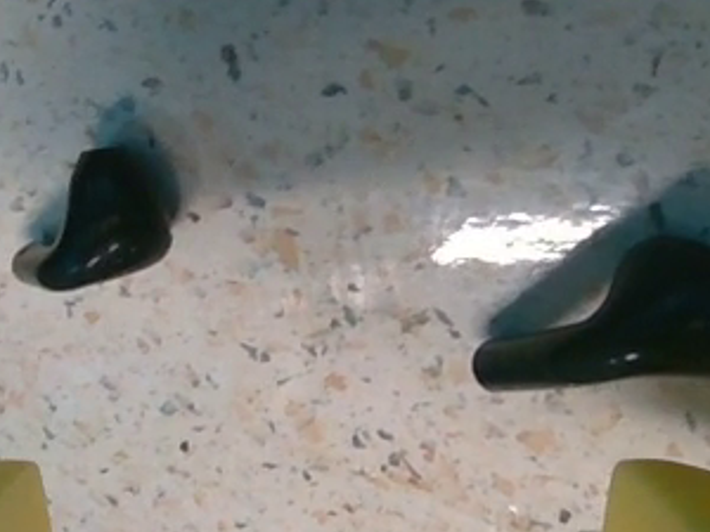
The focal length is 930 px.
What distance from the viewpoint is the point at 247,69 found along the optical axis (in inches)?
4.07

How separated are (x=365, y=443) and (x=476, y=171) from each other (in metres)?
0.045

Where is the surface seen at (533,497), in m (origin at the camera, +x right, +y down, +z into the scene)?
(0.022, 0.028, 0.120)

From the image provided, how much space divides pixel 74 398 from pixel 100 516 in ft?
0.085

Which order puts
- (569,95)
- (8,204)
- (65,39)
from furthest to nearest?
(8,204), (65,39), (569,95)

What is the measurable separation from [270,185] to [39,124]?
0.114 ft

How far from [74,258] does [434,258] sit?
44mm

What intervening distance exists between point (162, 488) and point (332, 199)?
0.067 meters

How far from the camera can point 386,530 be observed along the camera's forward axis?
0.134m

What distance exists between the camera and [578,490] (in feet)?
0.382

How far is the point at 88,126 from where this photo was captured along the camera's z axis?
0.385ft

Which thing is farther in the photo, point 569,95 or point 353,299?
point 353,299

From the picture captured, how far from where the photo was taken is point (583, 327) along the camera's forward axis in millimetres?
96

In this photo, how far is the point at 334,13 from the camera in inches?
3.76

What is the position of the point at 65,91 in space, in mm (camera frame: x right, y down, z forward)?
(-37, -22, 116)

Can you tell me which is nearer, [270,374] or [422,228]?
[422,228]

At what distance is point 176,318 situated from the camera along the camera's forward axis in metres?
0.129

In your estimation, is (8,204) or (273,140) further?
(8,204)

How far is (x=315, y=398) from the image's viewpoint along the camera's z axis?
4.97 inches

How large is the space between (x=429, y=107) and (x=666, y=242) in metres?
0.027

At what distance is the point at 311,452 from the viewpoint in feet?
0.433

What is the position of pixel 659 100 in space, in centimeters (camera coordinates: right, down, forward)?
(2.9, -1.6, 8.7)

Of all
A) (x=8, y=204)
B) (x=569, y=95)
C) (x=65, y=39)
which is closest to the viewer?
(x=569, y=95)
